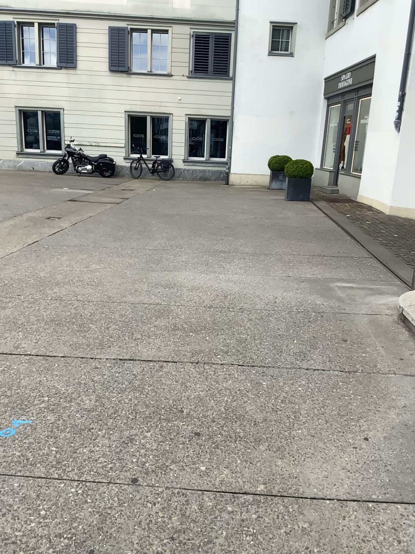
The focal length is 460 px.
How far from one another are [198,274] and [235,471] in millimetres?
3009

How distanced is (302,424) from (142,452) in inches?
32.7

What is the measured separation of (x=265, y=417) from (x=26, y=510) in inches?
47.7

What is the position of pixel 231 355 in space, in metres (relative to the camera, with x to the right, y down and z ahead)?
(0.17, 0.58, 3.18)

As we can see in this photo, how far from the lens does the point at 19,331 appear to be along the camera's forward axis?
3455 millimetres

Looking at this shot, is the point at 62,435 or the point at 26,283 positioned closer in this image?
the point at 62,435

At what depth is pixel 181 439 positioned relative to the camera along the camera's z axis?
225 cm

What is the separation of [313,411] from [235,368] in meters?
0.63

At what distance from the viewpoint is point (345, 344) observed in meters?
3.38

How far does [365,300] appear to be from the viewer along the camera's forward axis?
4285 mm

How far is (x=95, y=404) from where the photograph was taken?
2.51m

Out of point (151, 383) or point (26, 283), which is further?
point (26, 283)

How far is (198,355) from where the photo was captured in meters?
3.16

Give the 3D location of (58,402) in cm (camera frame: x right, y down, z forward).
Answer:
(-81, 72, 252)

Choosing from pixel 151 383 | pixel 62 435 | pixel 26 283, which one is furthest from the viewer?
pixel 26 283

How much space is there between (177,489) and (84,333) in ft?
5.76

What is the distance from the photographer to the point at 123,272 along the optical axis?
488cm

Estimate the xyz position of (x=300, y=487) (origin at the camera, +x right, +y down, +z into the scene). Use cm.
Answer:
(40, 91, 195)

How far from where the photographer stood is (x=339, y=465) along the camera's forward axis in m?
2.09

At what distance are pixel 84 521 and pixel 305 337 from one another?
216cm

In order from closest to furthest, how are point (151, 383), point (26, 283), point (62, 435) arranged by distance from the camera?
1. point (62, 435)
2. point (151, 383)
3. point (26, 283)

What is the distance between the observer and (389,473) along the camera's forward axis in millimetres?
2053
